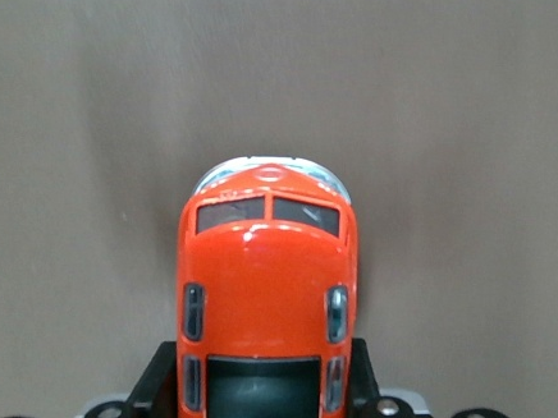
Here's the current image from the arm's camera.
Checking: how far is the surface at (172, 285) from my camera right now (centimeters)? The camera is 17.6 centimeters from the surface at (172, 285).
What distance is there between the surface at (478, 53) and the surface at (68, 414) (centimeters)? I get 19.3 centimeters.
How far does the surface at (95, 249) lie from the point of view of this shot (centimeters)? Around 17.4 centimeters.
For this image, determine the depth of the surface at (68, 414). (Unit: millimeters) Maybe 185 millimeters.
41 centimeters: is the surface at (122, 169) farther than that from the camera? No.
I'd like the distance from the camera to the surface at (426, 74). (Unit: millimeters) 164 millimeters from the camera.
